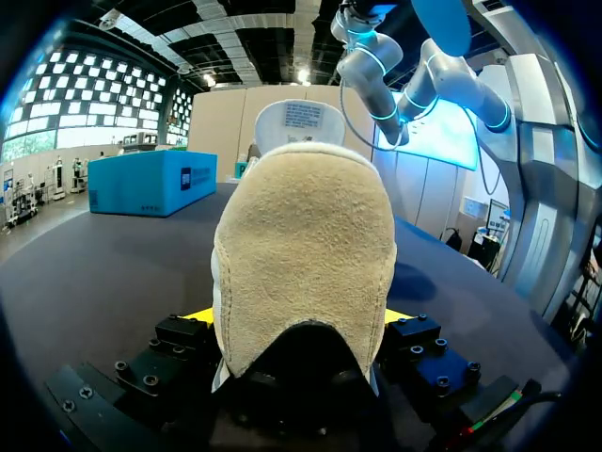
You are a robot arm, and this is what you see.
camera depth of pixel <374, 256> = 0.072 meters
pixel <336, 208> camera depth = 0.069 meters
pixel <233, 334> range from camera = 0.067 meters
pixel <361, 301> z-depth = 0.069 meters
